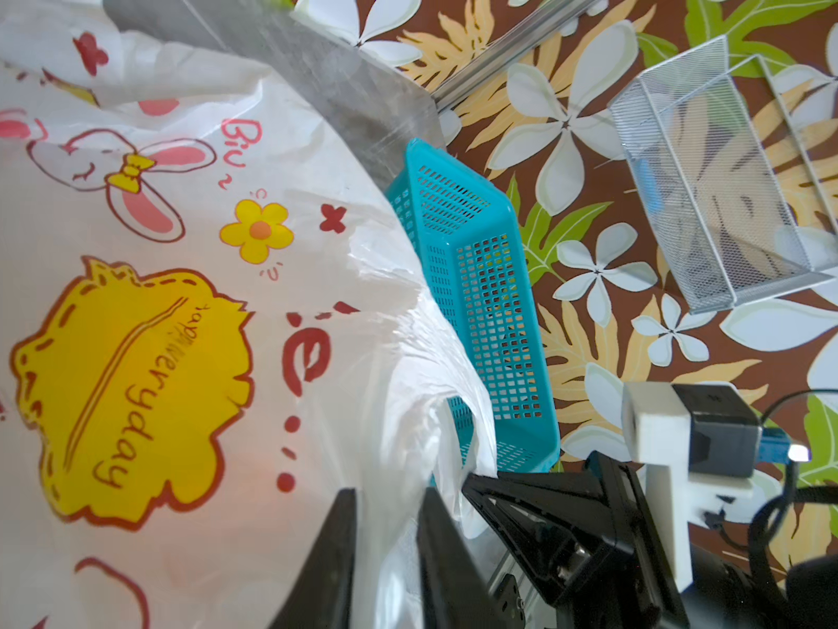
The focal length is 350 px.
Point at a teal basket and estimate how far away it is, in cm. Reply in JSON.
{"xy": [456, 215], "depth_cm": 50.5}
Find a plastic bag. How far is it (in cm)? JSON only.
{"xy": [107, 219], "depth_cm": 16.3}
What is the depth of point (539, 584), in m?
0.21
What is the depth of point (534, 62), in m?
0.60
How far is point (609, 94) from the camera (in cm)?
53.4
